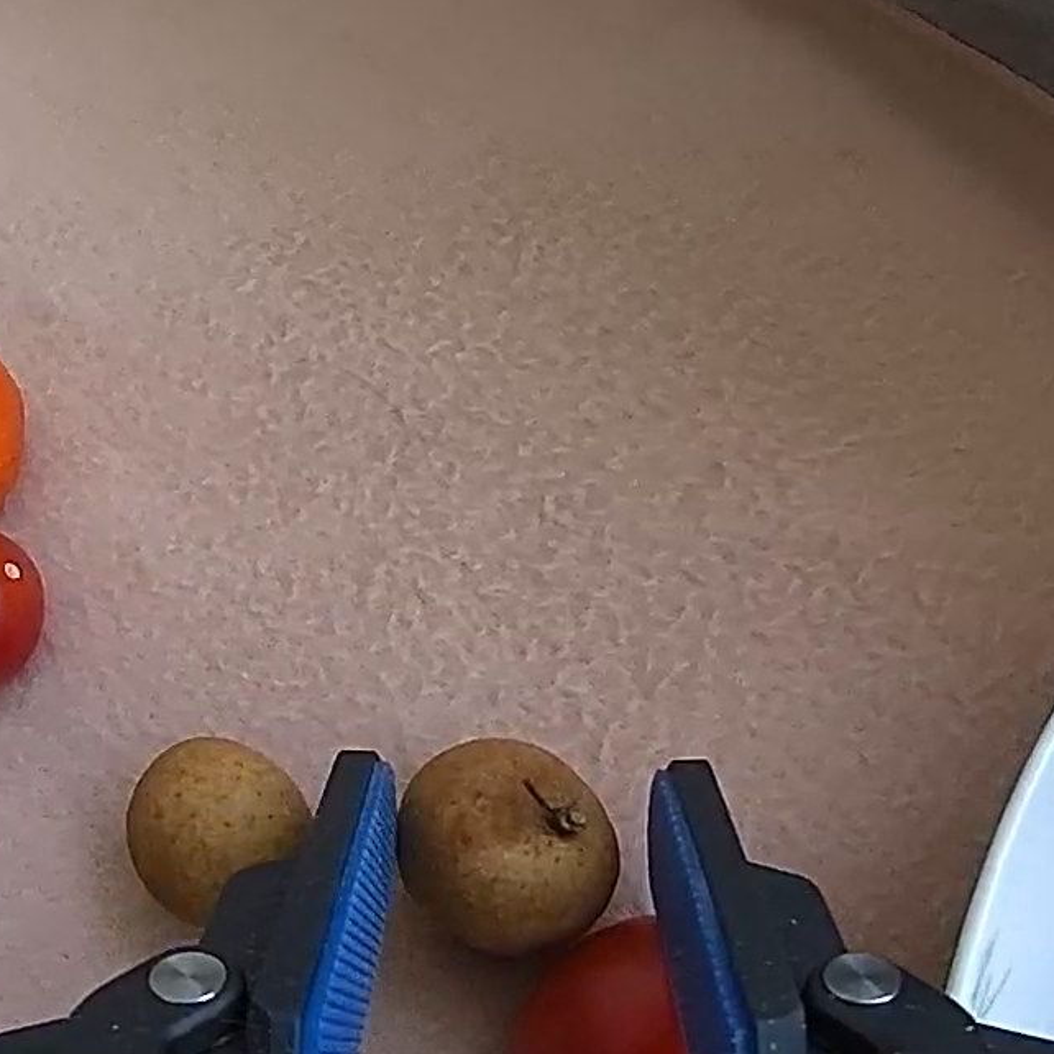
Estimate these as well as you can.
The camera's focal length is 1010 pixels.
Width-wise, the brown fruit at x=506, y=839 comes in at 0.029 m.
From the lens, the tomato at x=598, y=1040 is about 0.105 m away.
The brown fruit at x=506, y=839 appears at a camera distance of 0.114 m.
